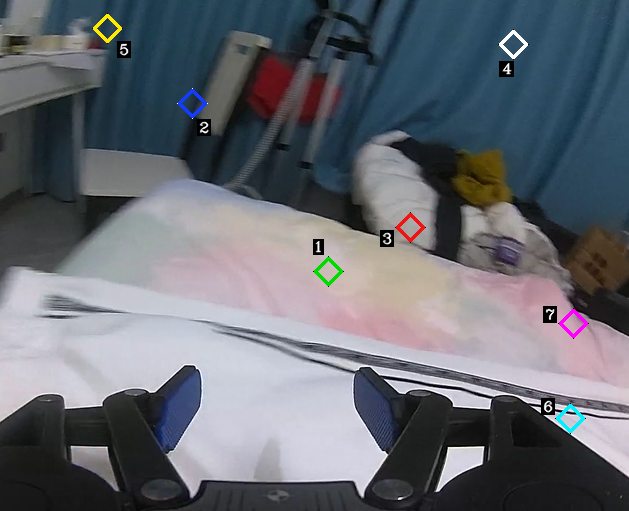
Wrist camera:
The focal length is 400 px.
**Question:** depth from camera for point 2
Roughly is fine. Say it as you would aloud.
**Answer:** one hundred fifty-three centimetres

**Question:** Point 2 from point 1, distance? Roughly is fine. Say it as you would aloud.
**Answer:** one hundred twenty-six centimetres

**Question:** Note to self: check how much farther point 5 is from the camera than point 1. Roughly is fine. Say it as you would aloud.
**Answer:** seventy-four centimetres

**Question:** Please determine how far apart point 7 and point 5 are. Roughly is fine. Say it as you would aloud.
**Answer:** one hundred ninety-six centimetres

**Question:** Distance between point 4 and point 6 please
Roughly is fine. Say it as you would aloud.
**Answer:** one hundred fifty-four centimetres

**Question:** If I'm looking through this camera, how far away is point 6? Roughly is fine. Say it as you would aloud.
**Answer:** forty-seven centimetres

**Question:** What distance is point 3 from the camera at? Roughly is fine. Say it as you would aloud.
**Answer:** one hundred twenty centimetres

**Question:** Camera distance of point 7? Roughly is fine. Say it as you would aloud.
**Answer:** seventy-four centimetres

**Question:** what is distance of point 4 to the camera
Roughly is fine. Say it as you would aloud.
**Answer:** one hundred thirty-seven centimetres

